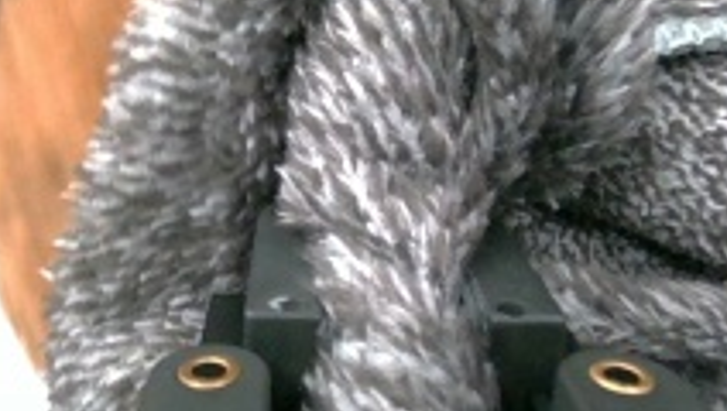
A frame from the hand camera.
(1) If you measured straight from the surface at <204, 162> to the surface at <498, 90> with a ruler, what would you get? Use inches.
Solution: That's roughly 1.4in.
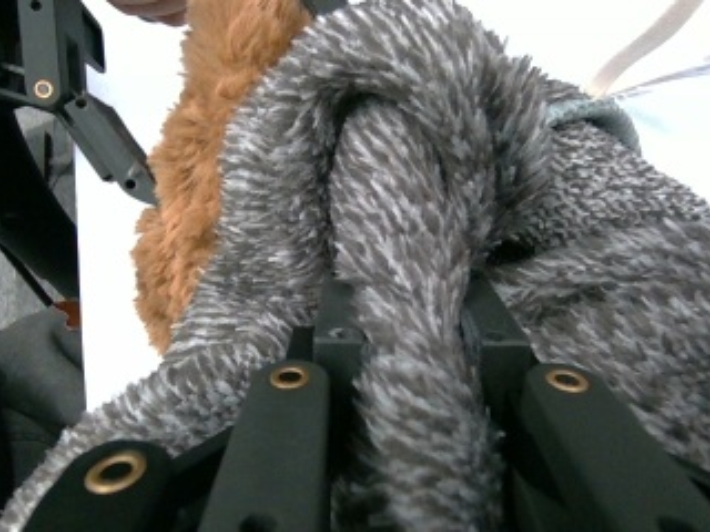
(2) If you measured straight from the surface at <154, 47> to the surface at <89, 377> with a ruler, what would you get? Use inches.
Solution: That's roughly 9.2in.
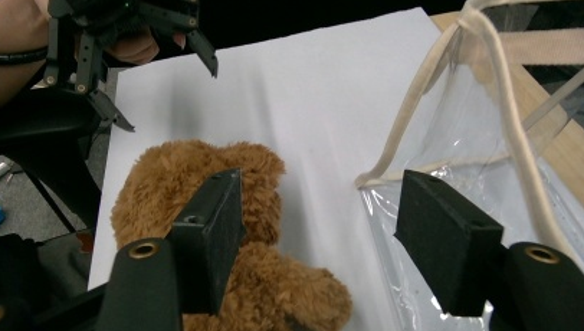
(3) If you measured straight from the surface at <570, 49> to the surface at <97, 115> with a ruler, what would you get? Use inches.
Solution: That's roughly 19.6in.
